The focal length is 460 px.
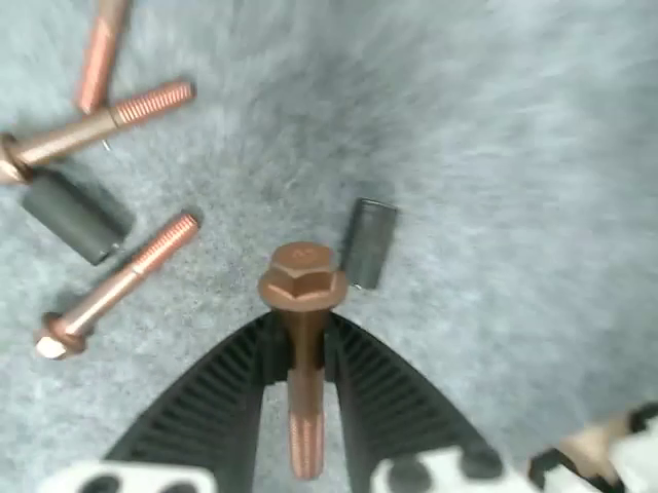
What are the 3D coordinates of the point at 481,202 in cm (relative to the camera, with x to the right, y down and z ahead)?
(6.5, -1.8, 19.7)

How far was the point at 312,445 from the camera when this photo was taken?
0.487 feet

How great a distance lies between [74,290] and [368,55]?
0.487 feet

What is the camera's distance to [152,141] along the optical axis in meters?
0.179

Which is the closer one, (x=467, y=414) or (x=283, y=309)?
(x=283, y=309)

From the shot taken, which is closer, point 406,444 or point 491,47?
point 406,444

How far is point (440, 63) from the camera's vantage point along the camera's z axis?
7.23 inches

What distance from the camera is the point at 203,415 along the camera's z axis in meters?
0.089

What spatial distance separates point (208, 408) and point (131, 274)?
0.103m

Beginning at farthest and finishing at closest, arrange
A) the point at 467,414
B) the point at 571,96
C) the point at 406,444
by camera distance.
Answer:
the point at 467,414 > the point at 571,96 > the point at 406,444

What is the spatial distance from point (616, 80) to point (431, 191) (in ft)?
0.291

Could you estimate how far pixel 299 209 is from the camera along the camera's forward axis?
0.189m

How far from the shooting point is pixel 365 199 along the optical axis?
180mm

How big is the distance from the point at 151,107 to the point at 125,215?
0.143ft

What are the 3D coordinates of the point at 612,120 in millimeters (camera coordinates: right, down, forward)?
(119, -53, 195)

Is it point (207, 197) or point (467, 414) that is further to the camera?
point (467, 414)

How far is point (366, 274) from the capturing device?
0.597ft

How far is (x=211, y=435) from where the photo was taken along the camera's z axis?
8.4 cm

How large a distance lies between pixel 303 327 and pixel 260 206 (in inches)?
3.17

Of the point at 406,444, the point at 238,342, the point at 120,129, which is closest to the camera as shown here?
the point at 406,444

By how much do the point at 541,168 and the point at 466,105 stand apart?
43 mm

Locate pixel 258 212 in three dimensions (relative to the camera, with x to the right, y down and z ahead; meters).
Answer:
(-0.028, -0.014, 0.188)

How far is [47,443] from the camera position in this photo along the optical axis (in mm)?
194
